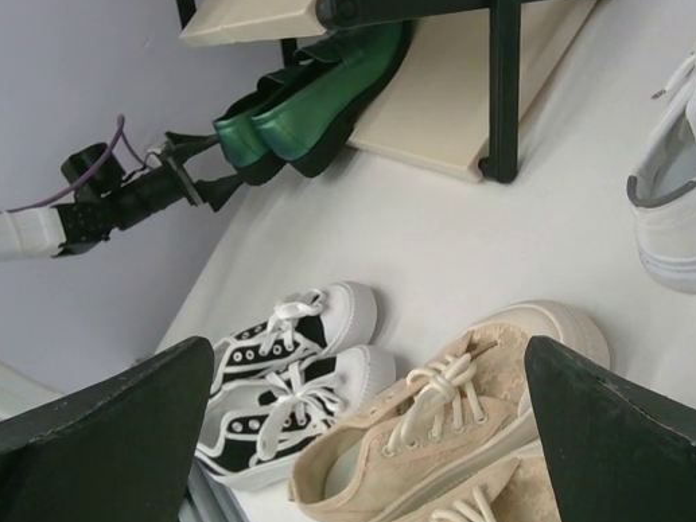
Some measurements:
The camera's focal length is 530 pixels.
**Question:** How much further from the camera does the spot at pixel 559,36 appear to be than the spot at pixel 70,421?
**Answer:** 0.403 m.

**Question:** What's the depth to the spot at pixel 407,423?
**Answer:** 0.310 m.

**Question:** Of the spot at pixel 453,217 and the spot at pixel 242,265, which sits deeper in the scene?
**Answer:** The spot at pixel 242,265.

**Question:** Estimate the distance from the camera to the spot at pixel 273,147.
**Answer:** 0.695 m.

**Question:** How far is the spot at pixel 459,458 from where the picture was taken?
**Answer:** 0.332 m.

